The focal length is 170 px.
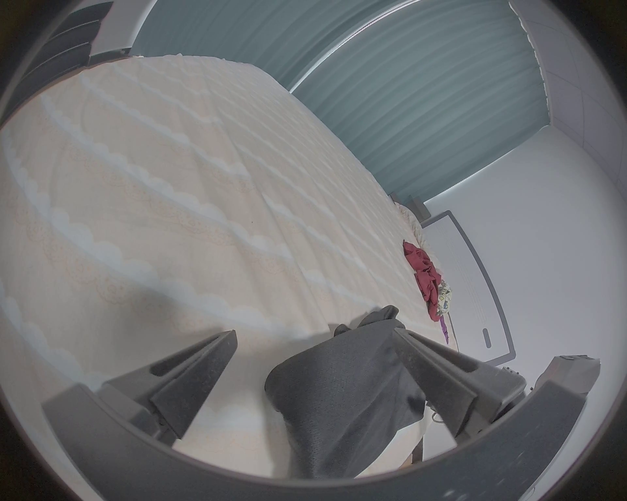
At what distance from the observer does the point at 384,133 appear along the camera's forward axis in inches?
48.38

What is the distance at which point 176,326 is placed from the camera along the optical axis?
88 millimetres

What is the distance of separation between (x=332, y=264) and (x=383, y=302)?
0.161 metres

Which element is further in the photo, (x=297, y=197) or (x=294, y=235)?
(x=297, y=197)

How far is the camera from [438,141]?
120.0 centimetres

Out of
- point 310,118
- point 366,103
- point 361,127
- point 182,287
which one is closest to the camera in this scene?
point 182,287

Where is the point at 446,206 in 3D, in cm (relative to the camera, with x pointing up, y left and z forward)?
(48.5, -147.2, 152.6)

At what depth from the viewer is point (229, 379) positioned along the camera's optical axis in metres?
0.094

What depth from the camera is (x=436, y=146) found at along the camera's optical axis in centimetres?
124.9

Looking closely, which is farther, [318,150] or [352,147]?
[352,147]

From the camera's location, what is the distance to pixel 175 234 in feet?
0.368

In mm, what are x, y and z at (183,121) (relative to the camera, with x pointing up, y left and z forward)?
(172, 172, 155)

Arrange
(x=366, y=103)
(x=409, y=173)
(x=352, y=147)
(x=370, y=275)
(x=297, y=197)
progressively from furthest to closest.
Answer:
(x=409, y=173), (x=352, y=147), (x=366, y=103), (x=370, y=275), (x=297, y=197)

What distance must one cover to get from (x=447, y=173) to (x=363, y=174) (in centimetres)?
138.6

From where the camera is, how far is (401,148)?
1.325m

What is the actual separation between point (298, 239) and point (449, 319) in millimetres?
1556

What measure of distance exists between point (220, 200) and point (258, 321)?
0.408 feet

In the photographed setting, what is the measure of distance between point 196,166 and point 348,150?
110.5 centimetres

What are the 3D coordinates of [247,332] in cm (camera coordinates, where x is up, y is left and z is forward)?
(-6.5, 5.2, 12.1)

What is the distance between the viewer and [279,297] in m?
0.158

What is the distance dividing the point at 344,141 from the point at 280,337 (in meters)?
1.598

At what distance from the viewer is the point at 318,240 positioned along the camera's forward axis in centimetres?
25.5

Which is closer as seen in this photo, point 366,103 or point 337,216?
point 337,216
